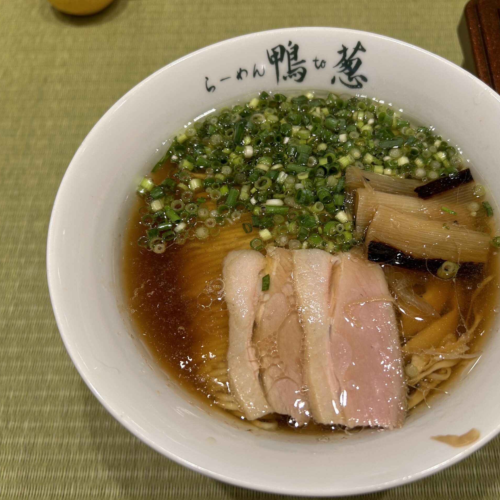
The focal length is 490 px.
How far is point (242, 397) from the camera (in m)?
0.166
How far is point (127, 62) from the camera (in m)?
0.276
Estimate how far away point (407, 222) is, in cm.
18.2
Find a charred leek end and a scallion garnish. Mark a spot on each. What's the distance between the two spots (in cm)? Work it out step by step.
Charred leek end: at (444, 184), depth ≈ 18.9 cm
Scallion garnish: at (283, 169), depth ≈ 20.2 cm
Gap in the image plane ≈ 6.2 cm
Depth gap = 20.2 − 18.9 = 1.3 cm
Distance = √(gap in the image plane² + depth gap²) = √(6.2² + 1.3²) = 6.3 cm
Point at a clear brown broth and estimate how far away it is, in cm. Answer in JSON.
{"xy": [207, 324], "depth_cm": 18.2}
